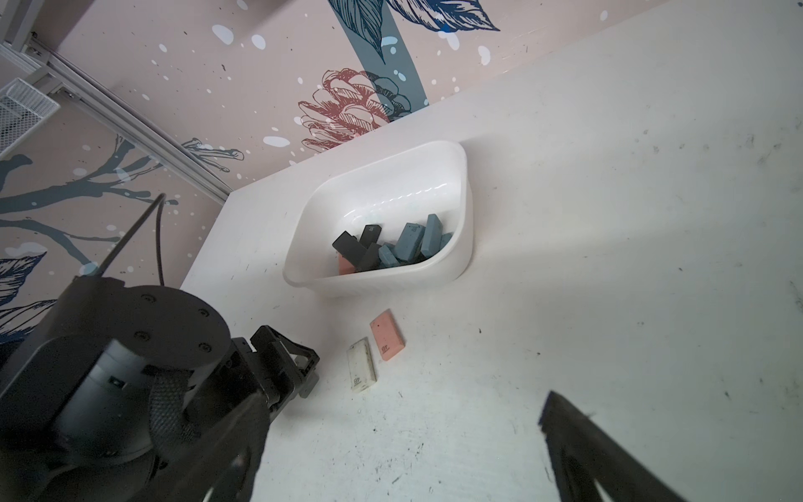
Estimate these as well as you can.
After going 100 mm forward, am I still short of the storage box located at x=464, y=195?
Yes
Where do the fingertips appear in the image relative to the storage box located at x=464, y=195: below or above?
Below
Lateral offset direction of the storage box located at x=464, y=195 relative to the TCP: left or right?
Right
